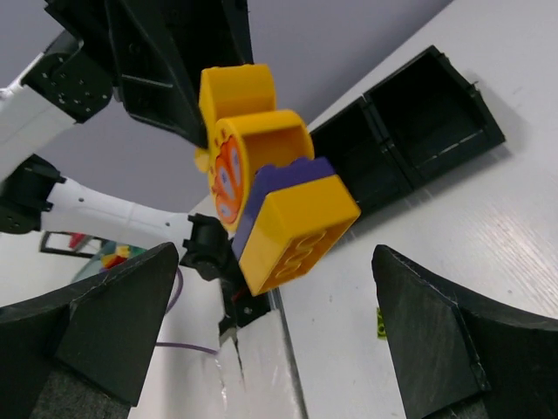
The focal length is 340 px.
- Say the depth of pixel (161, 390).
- The image puts pixel (161, 390) at a depth of 65.2 cm.
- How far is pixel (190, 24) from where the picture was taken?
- The z-distance from the camera to pixel (190, 24) is 20.8 cm.
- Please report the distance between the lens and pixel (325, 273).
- The image puts pixel (325, 273) at a depth of 52.3 cm.
